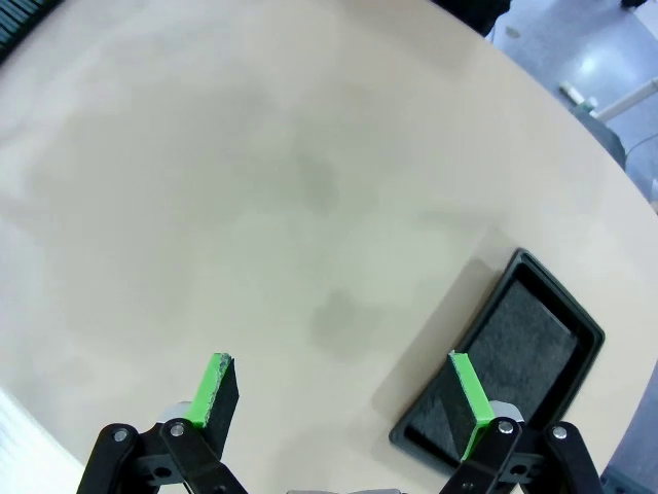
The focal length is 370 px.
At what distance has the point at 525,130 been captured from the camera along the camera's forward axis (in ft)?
1.058

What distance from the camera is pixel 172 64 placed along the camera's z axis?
0.964 ft

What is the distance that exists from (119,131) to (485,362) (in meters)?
0.377

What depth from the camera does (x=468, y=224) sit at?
30.3 cm

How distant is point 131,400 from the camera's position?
0.258 metres

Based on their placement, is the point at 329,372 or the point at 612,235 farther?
the point at 612,235

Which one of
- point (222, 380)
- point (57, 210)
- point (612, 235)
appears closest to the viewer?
point (222, 380)

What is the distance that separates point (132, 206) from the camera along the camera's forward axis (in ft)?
0.907

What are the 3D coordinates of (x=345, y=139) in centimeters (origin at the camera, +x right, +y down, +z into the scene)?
(1.3, -9.6, 30.1)

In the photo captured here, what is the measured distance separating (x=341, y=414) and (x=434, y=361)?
8.6 cm

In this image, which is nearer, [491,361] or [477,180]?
[491,361]

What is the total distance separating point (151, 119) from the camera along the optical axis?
0.286m

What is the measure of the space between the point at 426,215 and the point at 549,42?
1.716 metres

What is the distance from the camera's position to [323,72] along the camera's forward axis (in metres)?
0.307

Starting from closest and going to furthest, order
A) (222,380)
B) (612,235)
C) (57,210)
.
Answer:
(222,380) → (57,210) → (612,235)

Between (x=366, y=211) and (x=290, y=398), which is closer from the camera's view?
(x=290, y=398)

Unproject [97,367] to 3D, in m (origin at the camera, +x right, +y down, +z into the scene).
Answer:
(-0.196, 0.096, 0.258)

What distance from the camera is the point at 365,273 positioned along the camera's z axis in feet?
0.949

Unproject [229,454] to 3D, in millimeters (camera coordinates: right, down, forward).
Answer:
(-81, 162, 262)

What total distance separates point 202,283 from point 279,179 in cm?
10.2

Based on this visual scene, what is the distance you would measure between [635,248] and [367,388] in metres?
0.344

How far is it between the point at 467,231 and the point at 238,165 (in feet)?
0.655

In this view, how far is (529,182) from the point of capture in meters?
0.315
